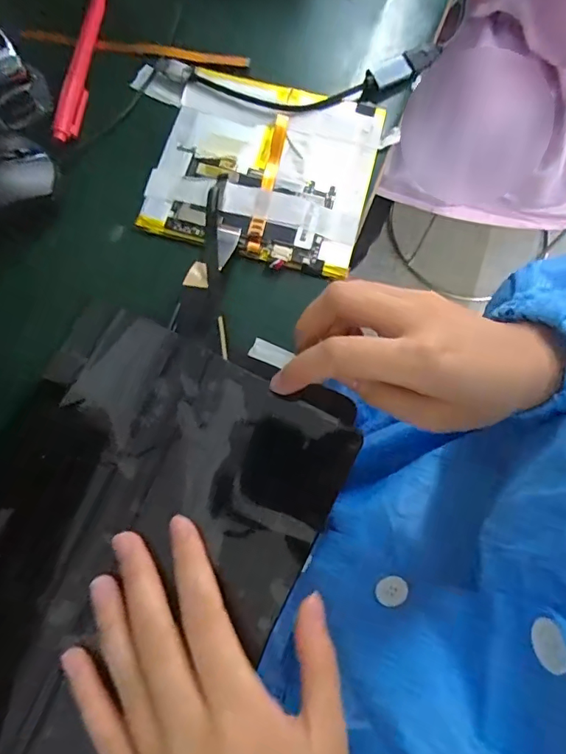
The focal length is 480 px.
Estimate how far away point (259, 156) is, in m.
0.297
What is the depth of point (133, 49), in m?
0.320
